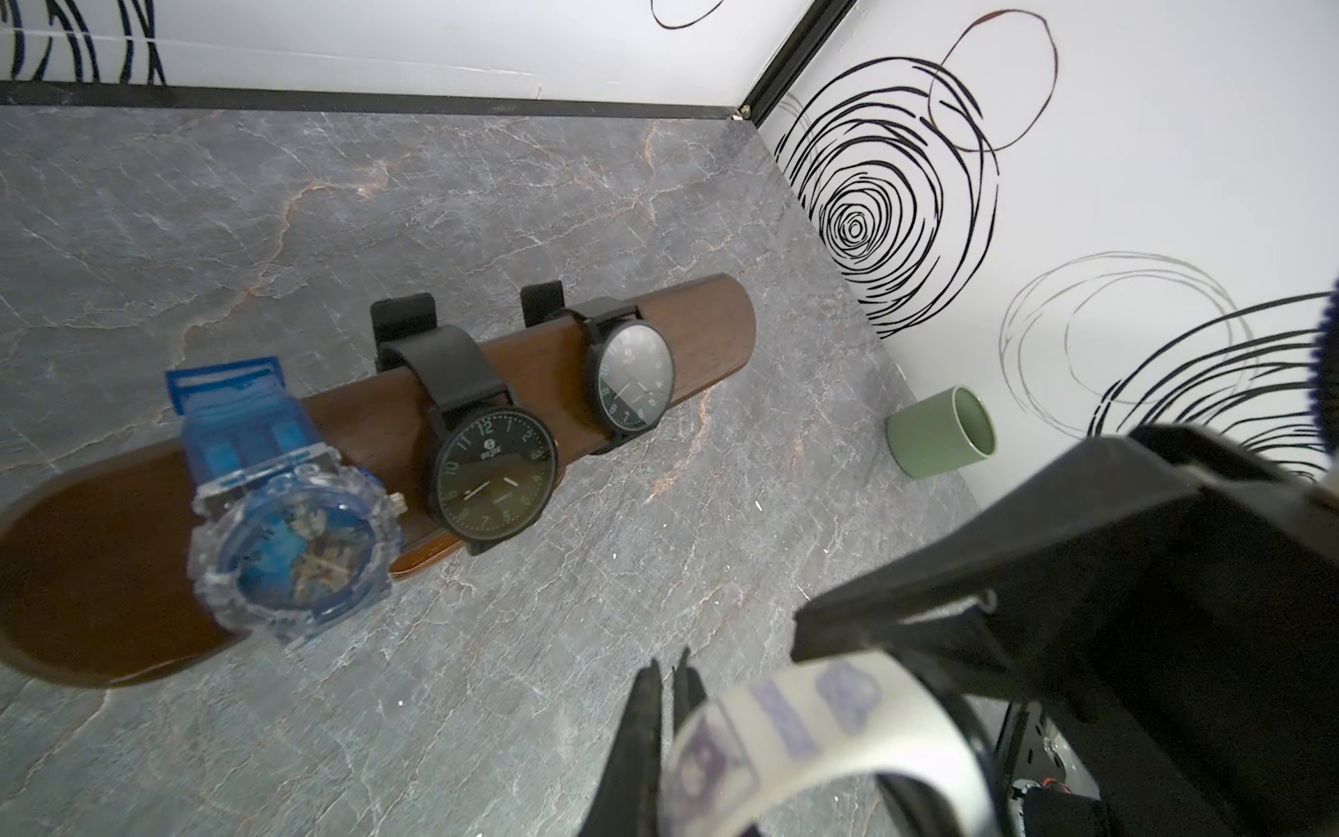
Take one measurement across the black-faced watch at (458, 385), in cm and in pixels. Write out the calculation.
Physical span ≈ 8.3 cm
Edge pixels: (424, 294), (515, 534)
Span in the image = sqrt((515 - 424)^2 + (534 - 294)^2) = 257 px
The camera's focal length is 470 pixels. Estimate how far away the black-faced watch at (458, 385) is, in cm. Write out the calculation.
Depth = focal length * physical span / span in the image = 470 * 8.3 / 257 = 15.2 cm
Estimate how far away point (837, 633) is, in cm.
9.7
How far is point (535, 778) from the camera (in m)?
0.252
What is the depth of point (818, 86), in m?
0.622
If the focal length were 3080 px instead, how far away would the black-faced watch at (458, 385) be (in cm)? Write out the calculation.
Depth = focal length * physical span / span in the image = 3080 * 8.3 / 257 = 99.5 cm
